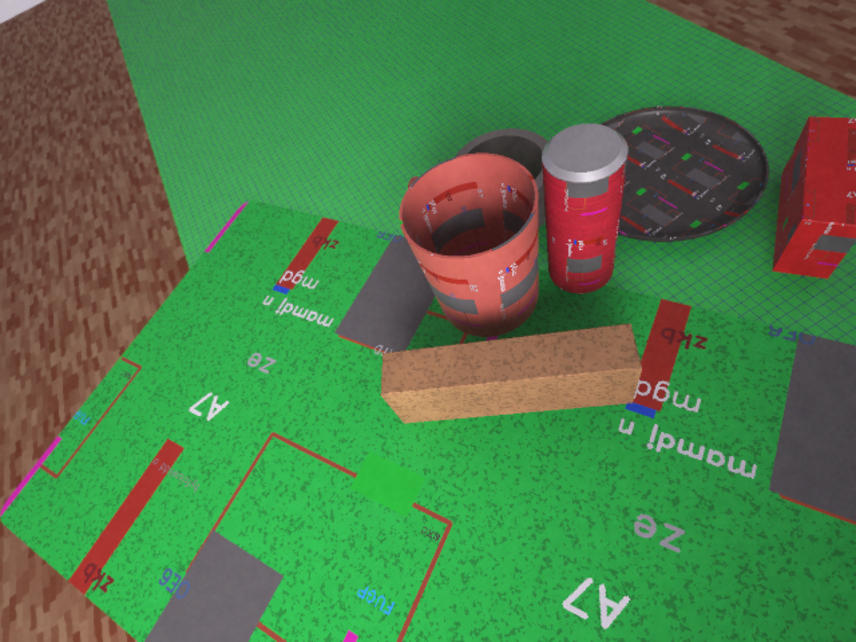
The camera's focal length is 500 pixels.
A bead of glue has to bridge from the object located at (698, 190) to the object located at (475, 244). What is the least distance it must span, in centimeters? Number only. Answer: 6.7
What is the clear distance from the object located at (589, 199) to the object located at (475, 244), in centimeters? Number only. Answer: 0.6
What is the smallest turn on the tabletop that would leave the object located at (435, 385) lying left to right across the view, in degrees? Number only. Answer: 0
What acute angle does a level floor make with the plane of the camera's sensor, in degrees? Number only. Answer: 34
